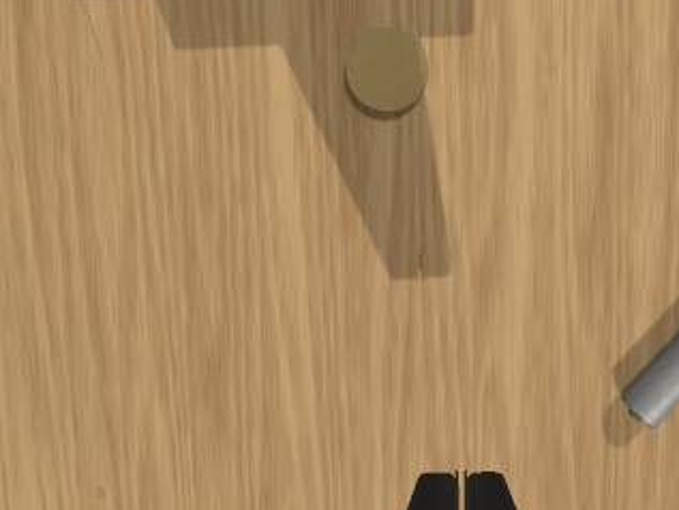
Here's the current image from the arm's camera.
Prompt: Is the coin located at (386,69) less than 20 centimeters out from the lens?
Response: Yes

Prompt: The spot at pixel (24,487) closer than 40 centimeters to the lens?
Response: Yes

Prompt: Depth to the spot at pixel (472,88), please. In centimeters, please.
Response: 11.6 centimeters

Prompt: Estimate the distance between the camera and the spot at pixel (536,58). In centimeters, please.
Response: 11.2 centimeters

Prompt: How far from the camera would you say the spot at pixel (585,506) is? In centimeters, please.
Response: 12.6 centimeters

